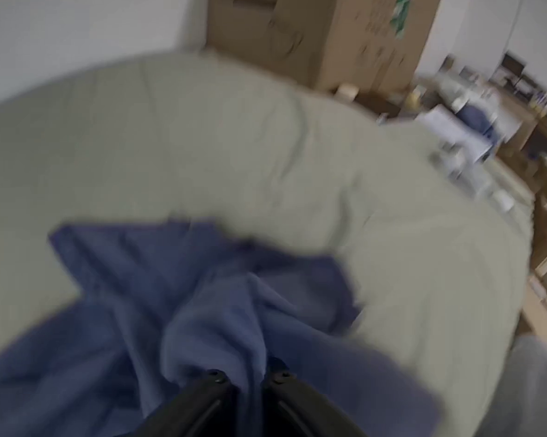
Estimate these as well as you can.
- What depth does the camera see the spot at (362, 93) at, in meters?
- approximately 0.696 m
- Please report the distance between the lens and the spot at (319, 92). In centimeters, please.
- approximately 61.8 cm
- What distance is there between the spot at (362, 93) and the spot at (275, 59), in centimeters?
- approximately 26.4 cm
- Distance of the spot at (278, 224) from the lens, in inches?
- approximately 10.7 in
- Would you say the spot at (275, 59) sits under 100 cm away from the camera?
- yes
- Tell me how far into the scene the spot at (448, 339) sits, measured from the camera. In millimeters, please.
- approximately 211 mm
